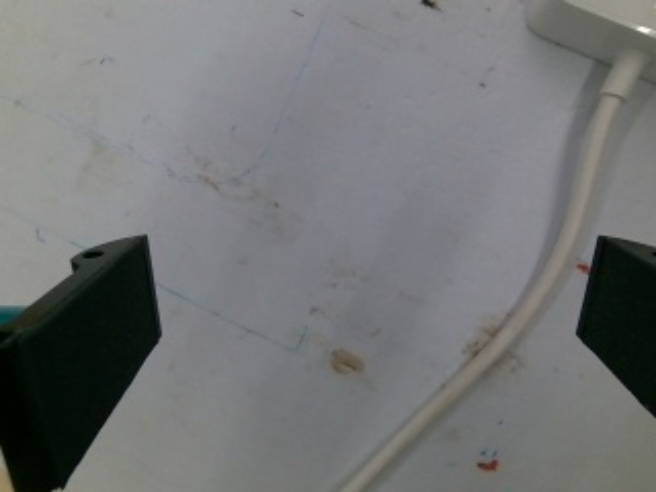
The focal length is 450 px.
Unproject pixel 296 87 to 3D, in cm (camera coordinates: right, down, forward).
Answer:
(-1.5, -7.3, 20.4)

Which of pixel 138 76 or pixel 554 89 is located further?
pixel 138 76

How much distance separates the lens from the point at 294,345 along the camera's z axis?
0.695ft

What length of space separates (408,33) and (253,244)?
11.8cm

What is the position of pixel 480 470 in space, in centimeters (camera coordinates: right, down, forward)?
(7.0, 10.3, 20.4)

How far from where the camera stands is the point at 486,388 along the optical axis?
201 mm

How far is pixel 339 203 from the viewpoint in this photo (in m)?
0.205

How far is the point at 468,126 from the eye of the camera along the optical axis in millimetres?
195

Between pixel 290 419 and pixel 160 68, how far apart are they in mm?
179

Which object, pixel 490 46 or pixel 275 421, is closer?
pixel 490 46

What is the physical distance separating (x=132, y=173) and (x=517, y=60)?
185 millimetres

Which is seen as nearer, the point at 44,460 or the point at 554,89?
the point at 44,460

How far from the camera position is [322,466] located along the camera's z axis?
21.3 centimetres

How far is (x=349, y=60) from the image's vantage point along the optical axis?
0.655 feet

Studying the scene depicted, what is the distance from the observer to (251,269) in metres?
0.212

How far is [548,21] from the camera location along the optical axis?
0.577ft

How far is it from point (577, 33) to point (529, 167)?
0.054 metres
